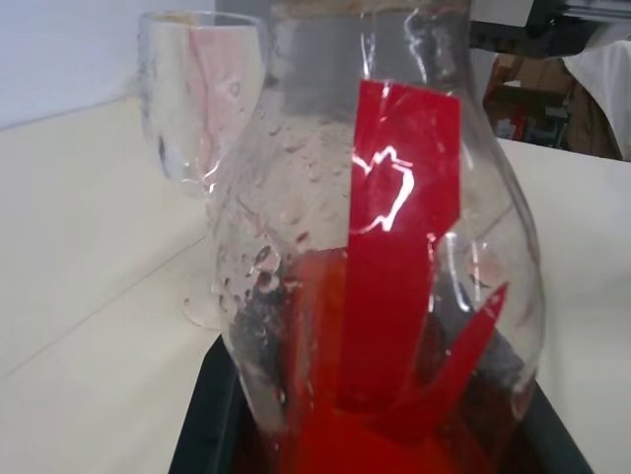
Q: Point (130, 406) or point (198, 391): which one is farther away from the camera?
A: It's point (130, 406).
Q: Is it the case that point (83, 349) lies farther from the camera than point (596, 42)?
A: Yes.
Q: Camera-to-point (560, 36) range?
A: Maybe 5.5 in.
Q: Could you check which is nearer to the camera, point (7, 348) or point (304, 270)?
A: Point (304, 270) is nearer.
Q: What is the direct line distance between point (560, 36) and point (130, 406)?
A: Around 10.4 in, point to point.
